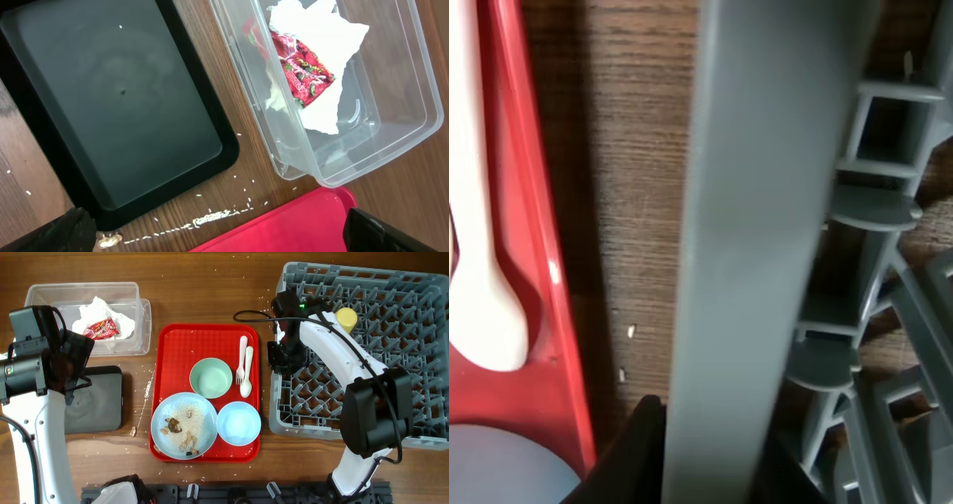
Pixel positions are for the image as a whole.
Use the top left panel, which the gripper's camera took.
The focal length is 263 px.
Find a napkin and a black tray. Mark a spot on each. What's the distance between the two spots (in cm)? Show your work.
Napkin: pixel (328, 32), depth ≈ 33.7 cm
Black tray: pixel (114, 105), depth ≈ 30.9 cm
Difference in the image plane ≈ 28.2 cm
Depth difference = 33.7 - 30.9 = 2.8 cm
Total distance = √(difference in the image plane² + depth difference²) = √(28.2² + 2.8²) = 28.3 cm
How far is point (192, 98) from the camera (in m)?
0.332
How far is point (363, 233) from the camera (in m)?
0.083
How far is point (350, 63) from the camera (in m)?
0.388
